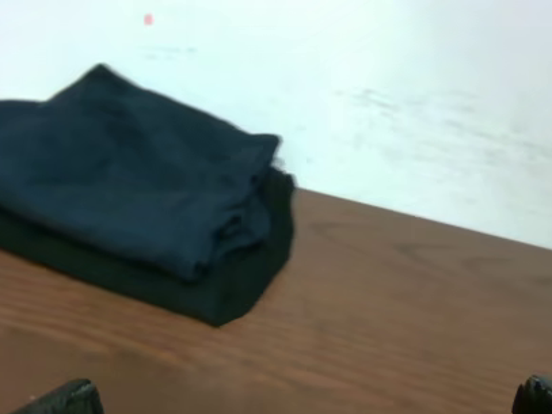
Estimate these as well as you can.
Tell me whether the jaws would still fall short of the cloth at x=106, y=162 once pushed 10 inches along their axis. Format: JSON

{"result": true}

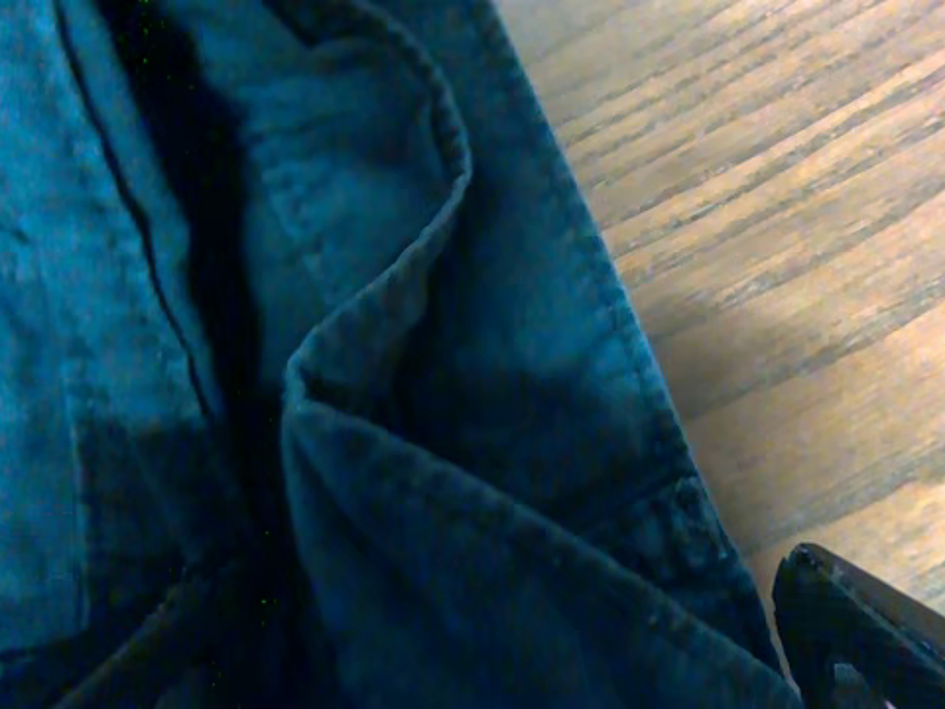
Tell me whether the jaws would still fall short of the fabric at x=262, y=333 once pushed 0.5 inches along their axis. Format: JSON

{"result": true}

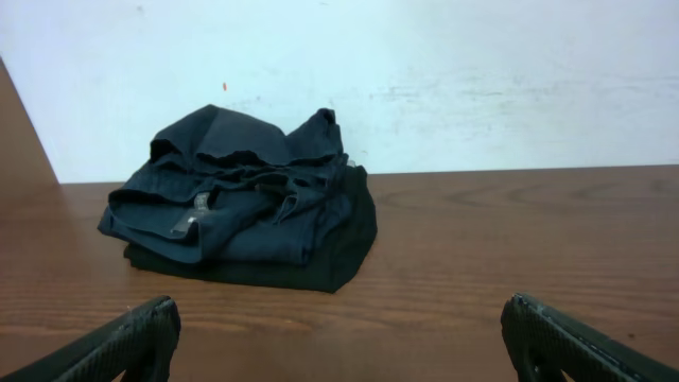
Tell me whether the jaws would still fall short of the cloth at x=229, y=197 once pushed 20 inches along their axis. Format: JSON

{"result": false}

